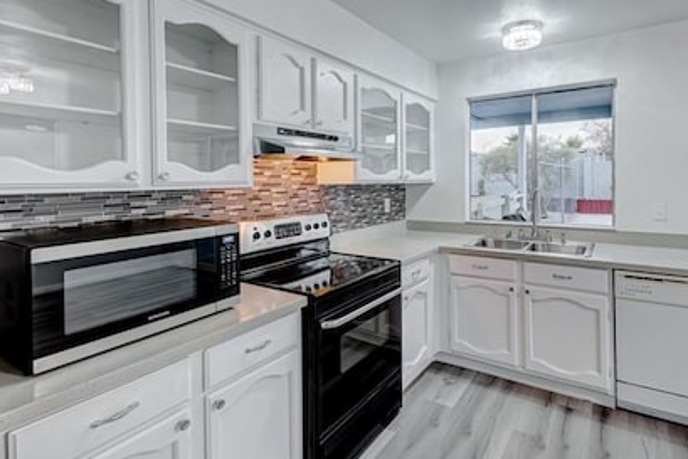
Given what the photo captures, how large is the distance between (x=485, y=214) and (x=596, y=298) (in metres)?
1.24

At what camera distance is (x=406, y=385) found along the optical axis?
2.60m

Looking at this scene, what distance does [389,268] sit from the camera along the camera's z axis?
2194 millimetres

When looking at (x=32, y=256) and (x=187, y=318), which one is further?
(x=187, y=318)

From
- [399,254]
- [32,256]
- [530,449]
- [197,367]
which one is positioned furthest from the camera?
[399,254]

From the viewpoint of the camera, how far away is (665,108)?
2.32 meters

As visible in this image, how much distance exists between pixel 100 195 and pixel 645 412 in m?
2.90

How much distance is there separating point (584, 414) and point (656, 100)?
79.7 inches

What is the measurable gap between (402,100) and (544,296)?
1670 millimetres

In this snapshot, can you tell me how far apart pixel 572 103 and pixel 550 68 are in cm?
31

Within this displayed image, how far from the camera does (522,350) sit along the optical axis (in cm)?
255

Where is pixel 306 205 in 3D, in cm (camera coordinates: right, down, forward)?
(-20, -17, 262)

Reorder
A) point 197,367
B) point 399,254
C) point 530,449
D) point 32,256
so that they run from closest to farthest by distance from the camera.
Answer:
point 32,256 → point 197,367 → point 530,449 → point 399,254

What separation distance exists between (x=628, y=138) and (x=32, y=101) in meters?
3.10

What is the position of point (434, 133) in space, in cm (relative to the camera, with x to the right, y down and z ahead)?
(82, -85, 341)

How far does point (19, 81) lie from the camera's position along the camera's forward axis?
4.20ft

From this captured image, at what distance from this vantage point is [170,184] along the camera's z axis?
1579mm

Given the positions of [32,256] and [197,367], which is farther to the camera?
[197,367]

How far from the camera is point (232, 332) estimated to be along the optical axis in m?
1.46

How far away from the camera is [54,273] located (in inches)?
46.9

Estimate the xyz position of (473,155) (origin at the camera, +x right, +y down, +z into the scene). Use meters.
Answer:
(1.14, -0.65, 3.33)

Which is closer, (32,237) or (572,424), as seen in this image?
(32,237)

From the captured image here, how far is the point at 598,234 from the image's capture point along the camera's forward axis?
2.67 metres
